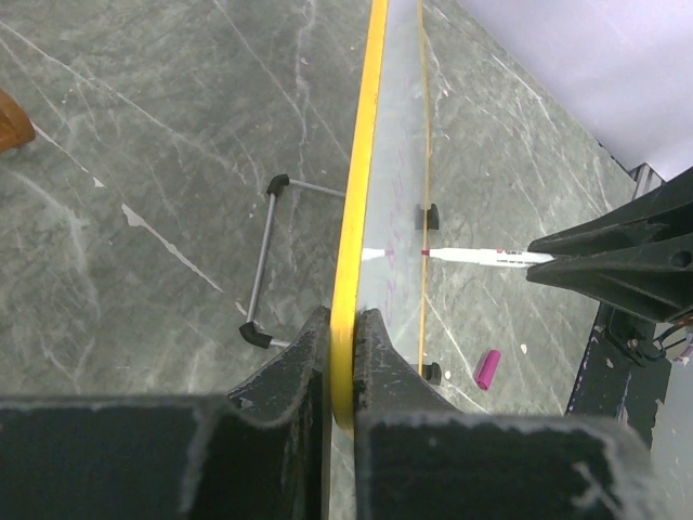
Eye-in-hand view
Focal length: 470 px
The z-distance from the camera to point (190, 80) is 431 mm.
The z-distance from the camera to point (187, 414) is 34 mm.
The z-distance from the camera to point (469, 88) is 623 mm.
